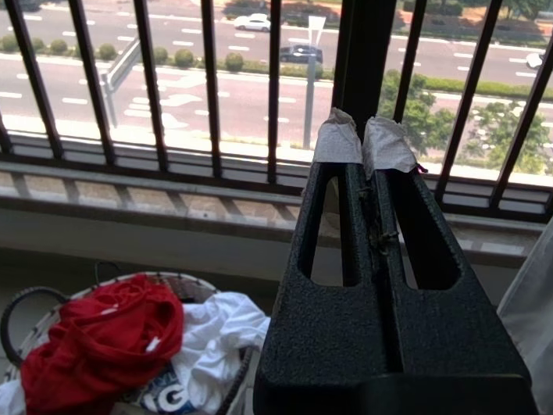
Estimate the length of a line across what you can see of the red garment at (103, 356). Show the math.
Real size ≈ 16.8 cm
Endpoints: (61, 306), (129, 388)
Size in pixels = √((129 − 61)² + (388 − 306)²) = 107 px
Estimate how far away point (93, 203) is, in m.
1.151
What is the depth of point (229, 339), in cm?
79.4
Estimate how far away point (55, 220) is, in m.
1.191
